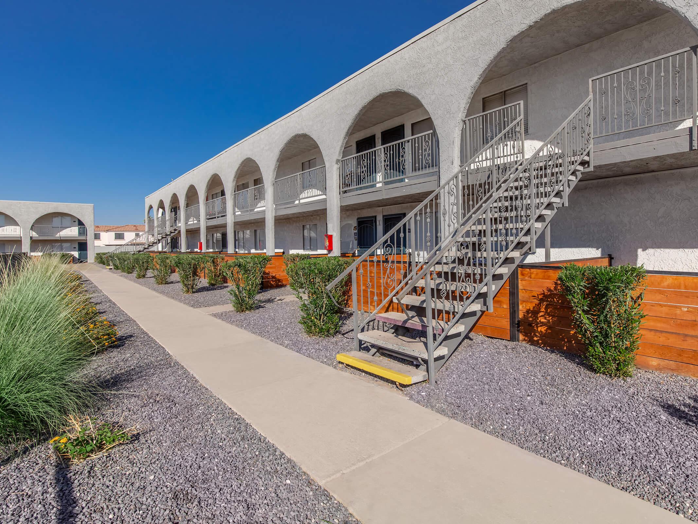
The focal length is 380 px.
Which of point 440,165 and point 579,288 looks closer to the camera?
point 579,288

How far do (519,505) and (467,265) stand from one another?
4.00 meters

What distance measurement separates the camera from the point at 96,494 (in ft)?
8.69

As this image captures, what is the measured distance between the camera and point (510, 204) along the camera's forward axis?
621 centimetres

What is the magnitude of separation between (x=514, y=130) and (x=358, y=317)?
5.83 m

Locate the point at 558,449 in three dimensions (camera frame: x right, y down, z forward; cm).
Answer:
(168, 150, 297)

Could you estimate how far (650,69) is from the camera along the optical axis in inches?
291

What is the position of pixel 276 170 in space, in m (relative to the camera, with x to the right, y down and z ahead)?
(-3.11, -3.94, 16.53)

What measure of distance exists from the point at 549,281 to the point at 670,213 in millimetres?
4446

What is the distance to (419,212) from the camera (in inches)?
496

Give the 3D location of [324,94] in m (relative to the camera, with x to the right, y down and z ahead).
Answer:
(-0.83, -5.71, 12.97)

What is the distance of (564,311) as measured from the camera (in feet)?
16.5

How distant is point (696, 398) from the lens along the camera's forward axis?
3.64 meters

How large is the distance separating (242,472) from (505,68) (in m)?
10.2

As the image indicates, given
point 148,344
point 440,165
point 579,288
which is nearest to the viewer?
point 579,288

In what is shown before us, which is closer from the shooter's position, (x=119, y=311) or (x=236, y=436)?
(x=236, y=436)

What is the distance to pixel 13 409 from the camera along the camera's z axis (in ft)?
10.9

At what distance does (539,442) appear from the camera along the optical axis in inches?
121

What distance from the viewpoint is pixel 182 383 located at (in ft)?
15.7

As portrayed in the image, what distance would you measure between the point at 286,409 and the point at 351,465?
1.22m

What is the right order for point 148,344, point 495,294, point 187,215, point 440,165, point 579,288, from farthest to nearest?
point 187,215
point 440,165
point 148,344
point 495,294
point 579,288

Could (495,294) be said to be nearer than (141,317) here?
Yes

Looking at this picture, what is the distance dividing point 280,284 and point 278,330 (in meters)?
6.11
